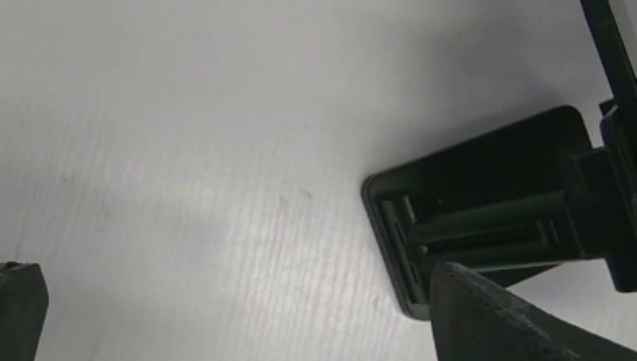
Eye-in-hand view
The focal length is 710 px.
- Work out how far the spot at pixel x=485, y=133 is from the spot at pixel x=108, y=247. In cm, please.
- Estimated: 17.8 cm.
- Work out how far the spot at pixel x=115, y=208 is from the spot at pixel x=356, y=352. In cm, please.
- Estimated: 12.5 cm.
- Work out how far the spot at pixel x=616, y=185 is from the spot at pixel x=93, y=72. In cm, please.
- Estimated: 20.4 cm.
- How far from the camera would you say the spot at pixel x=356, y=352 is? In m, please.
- Roughly 0.320 m.
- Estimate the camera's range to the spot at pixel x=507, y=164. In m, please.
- Estimated at 0.339 m.
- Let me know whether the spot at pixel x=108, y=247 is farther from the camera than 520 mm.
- Nope
